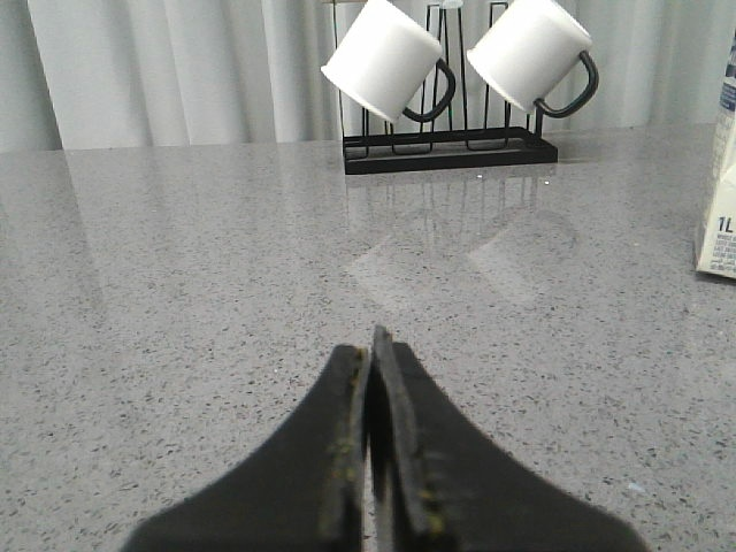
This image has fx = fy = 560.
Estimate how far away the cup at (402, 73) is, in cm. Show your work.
True size ≈ 12.5 cm
Endpoints: (347, 32), (447, 106)
Apparent size = √((447 - 347)² + (106 - 32)²) = 124 px
Depth = focal length · true size / apparent size = 560 · 12.5 / 124 = 56.5 cm
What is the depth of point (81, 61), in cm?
71.8
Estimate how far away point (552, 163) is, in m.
0.61
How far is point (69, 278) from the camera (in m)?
0.39
